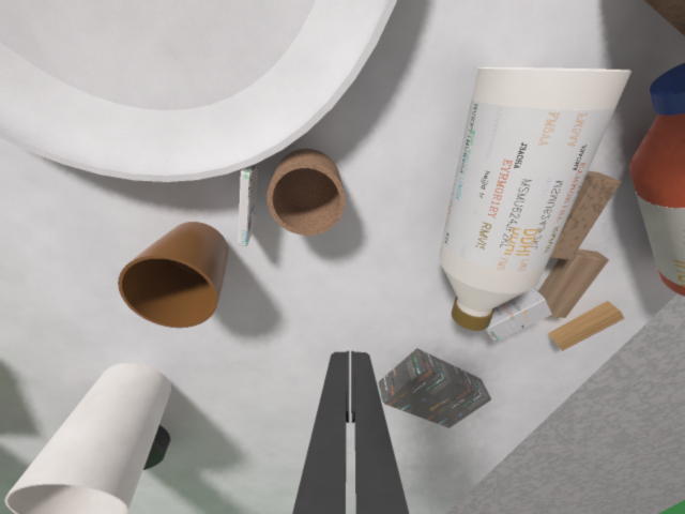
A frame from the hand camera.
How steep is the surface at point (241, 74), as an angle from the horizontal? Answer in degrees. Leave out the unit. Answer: 0
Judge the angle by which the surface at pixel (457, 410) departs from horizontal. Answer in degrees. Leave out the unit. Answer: 0
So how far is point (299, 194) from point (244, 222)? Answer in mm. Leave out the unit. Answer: 44
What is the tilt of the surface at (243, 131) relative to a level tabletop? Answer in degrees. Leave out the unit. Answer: 27
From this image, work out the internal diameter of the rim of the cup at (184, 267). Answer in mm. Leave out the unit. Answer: 53
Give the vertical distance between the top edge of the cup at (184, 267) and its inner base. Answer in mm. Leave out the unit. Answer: 49
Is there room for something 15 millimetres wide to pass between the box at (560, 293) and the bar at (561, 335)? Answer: yes
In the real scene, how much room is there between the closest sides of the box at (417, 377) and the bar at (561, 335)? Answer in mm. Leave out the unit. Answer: 86
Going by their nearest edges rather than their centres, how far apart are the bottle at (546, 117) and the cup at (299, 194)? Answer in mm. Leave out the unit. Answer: 70
